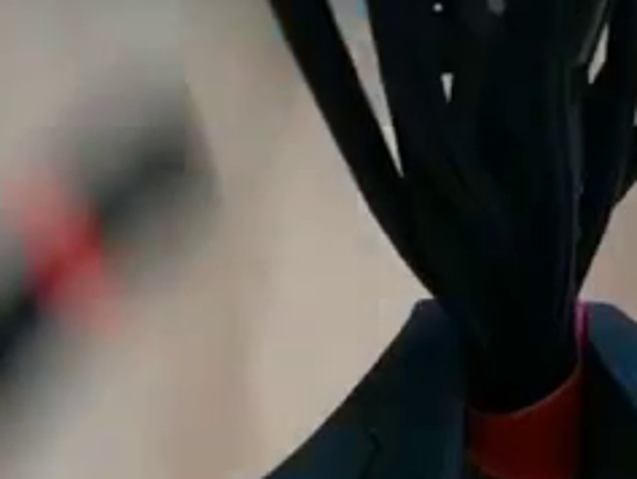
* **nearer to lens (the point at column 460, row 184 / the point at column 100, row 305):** the point at column 460, row 184
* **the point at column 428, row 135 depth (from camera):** 7.9 centimeters
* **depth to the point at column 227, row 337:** 29.6 centimeters
